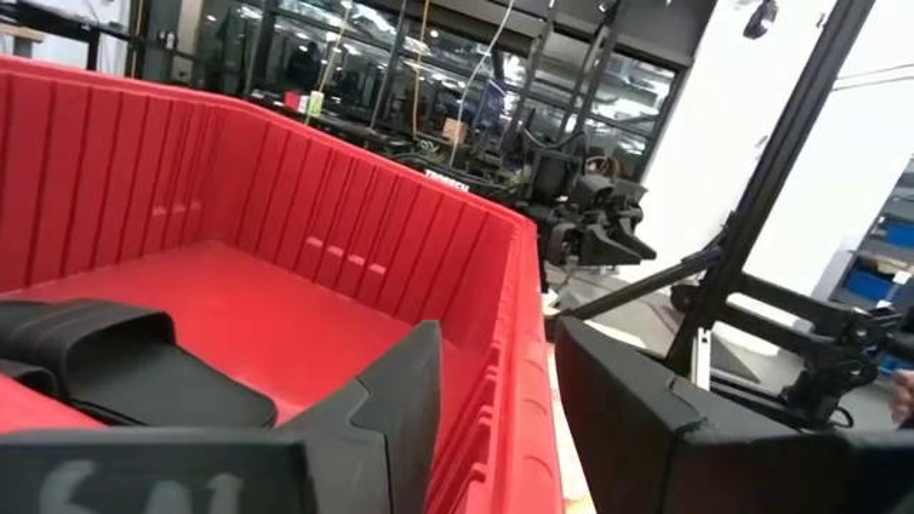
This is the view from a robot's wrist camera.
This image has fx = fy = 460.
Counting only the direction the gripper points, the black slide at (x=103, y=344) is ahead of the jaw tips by 20 centimeters.
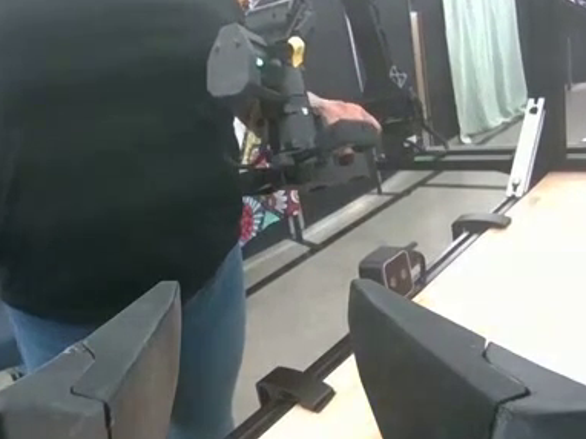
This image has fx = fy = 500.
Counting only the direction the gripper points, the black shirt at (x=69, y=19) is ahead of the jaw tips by 39 centimeters.
